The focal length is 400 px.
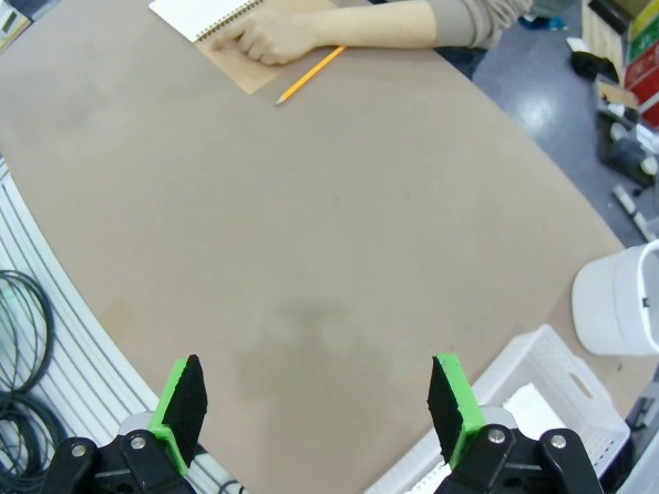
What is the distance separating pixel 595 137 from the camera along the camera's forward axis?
5.092 ft

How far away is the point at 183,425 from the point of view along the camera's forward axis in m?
0.109

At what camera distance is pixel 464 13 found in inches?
18.98

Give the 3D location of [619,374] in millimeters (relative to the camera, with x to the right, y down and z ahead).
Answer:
(419, 181, 452)

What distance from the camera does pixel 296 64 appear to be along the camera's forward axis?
0.525 meters

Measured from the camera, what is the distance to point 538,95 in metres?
1.579

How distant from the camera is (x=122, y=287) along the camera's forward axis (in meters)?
0.449

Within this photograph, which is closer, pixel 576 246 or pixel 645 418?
pixel 576 246

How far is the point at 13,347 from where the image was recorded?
0.546 m

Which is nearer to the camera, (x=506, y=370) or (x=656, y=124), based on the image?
(x=506, y=370)

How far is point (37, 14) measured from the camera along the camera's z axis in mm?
1554

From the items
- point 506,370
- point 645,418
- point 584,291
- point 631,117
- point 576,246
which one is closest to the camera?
point 506,370

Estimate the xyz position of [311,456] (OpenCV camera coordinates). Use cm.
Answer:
(-2.0, 24.0, 41.9)

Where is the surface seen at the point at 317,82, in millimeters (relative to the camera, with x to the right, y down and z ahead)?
(-16, -225, 520)

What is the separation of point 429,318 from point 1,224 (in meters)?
0.774

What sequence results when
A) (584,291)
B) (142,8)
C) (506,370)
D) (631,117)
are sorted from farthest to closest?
(631,117)
(142,8)
(584,291)
(506,370)

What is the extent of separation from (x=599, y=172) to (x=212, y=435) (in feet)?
6.011

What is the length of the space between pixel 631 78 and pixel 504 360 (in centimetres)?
205.5

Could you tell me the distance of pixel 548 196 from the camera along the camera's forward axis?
50.2cm

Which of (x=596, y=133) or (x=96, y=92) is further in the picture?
(x=596, y=133)

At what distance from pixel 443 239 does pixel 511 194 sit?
122mm

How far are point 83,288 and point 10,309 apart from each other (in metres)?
0.294

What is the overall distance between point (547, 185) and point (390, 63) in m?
0.282
